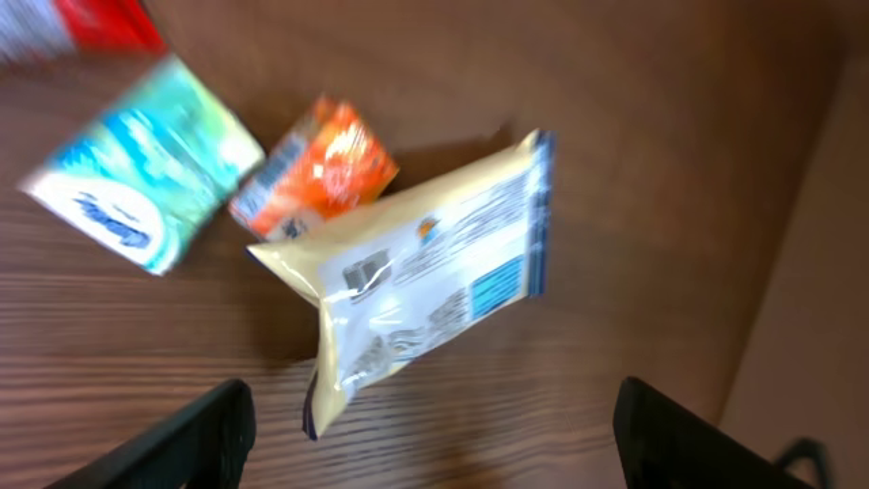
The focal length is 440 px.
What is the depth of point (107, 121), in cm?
16.5
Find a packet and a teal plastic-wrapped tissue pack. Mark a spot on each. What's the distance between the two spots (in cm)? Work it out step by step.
Packet: at (427, 258), depth ≈ 24.9 cm
Teal plastic-wrapped tissue pack: at (137, 182), depth ≈ 17.1 cm
Difference in the image plane ≈ 11.7 cm
Depth difference = 24.9 − 17.1 = 7.8 cm
Total distance = √(difference in the image plane² + depth difference²) = √(11.7² + 7.8²) = 14.1 cm
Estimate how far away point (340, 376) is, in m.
0.218
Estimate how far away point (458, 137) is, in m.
0.297
